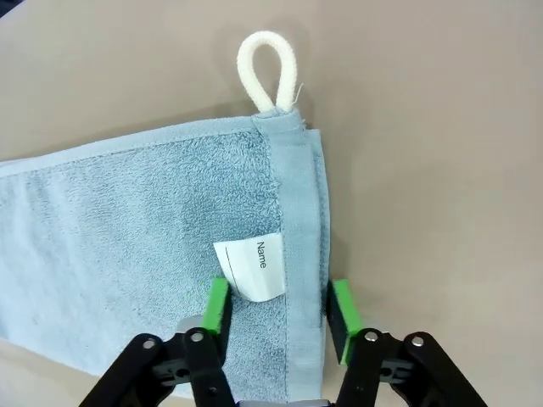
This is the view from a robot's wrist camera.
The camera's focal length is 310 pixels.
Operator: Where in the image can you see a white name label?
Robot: (255, 267)
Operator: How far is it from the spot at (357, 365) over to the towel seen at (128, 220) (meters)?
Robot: 0.13 m
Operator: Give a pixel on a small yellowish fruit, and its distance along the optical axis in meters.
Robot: no small yellowish fruit in view
